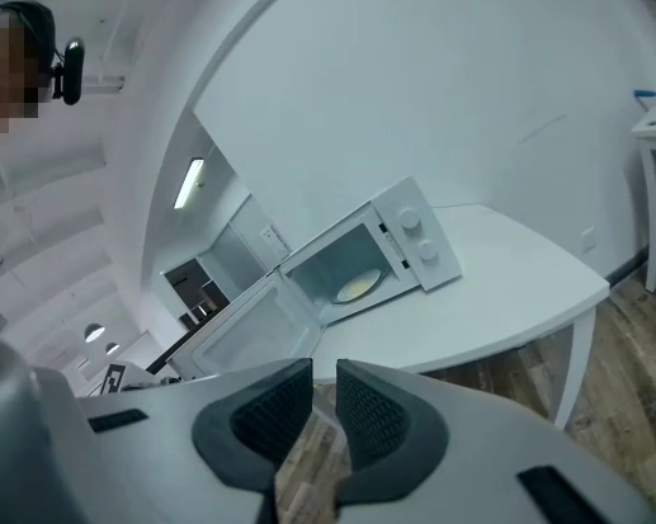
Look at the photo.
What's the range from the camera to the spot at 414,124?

It's roughly 61.0 cm from the lens.

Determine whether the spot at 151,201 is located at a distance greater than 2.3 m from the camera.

No.

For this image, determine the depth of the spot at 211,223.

I'd say 388.5 cm.

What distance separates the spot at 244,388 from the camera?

It's 6.2 cm away.

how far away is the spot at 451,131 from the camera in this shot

Depth: 57.1 cm.

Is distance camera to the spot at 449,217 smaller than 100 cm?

Yes.

